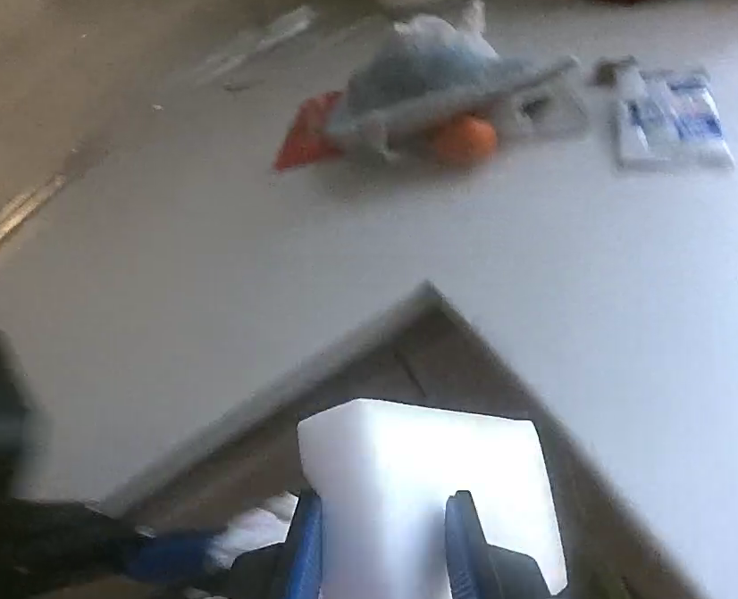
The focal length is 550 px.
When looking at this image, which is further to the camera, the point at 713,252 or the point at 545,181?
the point at 545,181

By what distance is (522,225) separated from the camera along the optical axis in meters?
0.286

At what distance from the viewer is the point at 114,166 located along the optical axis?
0.629 m

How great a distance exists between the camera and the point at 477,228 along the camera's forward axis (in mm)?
297

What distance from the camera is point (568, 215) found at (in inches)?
10.95

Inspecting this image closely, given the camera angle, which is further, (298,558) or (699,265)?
(699,265)

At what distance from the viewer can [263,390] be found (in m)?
0.275

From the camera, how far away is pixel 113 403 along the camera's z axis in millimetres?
318

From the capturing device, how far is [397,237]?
316 mm

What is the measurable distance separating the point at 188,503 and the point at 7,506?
0.733ft

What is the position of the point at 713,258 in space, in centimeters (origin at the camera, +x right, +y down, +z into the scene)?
(16.3, -2.5, 22.6)

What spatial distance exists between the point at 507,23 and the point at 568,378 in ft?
1.368

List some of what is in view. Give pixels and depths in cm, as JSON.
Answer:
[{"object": "blue plastic bag", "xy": [431, 61], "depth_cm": 35.2}, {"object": "blue-and-white packet", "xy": [672, 119], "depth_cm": 30.1}, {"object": "orange fruit", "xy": [466, 137], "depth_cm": 31.2}, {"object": "white foam block", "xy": [431, 498], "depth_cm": 12.4}]

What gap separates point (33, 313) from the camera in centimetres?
46.0

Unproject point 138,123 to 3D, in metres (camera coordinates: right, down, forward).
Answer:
(-0.319, -0.253, 0.697)

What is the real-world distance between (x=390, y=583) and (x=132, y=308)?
1.088 feet

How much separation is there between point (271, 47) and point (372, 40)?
0.636ft
